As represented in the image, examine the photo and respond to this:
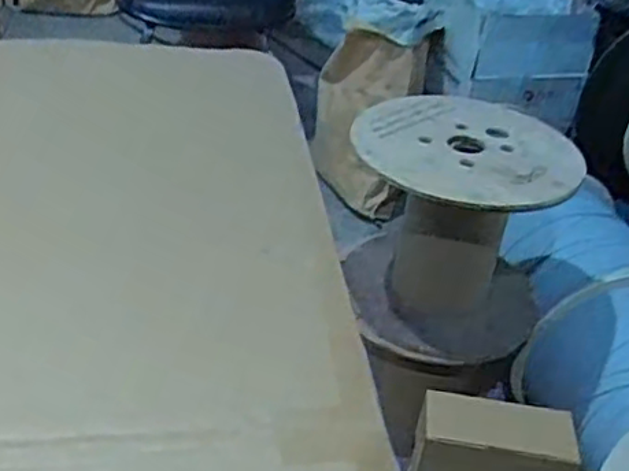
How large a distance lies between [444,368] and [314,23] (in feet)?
5.867

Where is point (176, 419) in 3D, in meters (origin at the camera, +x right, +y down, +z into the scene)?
(-0.088, 0.117, 0.491)

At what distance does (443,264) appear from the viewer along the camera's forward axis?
4.380 feet

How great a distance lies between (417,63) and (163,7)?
681 millimetres

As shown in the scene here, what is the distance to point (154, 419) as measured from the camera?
0.489 metres

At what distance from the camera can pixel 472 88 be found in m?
2.050

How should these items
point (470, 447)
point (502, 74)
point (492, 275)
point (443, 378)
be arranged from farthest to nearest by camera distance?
point (502, 74) > point (492, 275) > point (443, 378) > point (470, 447)

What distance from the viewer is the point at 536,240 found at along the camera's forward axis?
58.26 inches

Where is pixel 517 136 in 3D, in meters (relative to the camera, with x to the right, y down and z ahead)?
(0.308, -0.151, 1.208)

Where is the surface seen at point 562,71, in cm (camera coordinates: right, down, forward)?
(60.0, -39.7, 192.7)

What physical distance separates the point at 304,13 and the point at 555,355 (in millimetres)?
1730

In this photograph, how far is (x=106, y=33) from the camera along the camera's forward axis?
2.702 metres

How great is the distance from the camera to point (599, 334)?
1.335 metres

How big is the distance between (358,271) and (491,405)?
312 mm

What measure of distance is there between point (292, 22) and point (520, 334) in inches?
67.21

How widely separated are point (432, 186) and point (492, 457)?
389mm

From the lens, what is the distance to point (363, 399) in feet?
1.707

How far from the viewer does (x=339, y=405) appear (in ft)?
1.683

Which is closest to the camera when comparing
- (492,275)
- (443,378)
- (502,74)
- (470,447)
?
(470,447)

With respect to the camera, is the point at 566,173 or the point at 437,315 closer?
the point at 566,173

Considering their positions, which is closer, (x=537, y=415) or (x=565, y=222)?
(x=537, y=415)

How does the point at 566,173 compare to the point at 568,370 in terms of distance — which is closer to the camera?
the point at 566,173

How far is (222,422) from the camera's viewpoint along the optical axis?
0.495 metres
